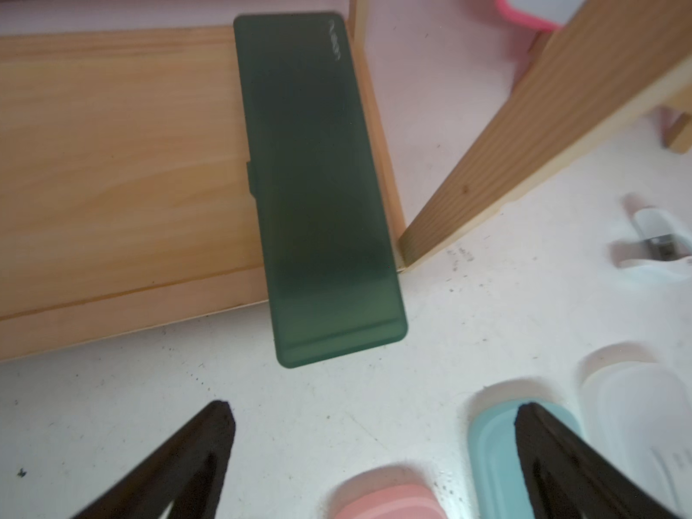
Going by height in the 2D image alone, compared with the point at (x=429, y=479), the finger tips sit higher.
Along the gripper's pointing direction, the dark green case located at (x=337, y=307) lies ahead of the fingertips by 2.4 inches.
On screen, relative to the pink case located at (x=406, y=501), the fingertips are higher.
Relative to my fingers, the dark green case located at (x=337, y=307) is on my left.
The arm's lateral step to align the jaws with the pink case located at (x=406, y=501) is 0.6 inches right.
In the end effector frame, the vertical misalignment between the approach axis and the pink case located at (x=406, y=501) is 4.3 inches down.
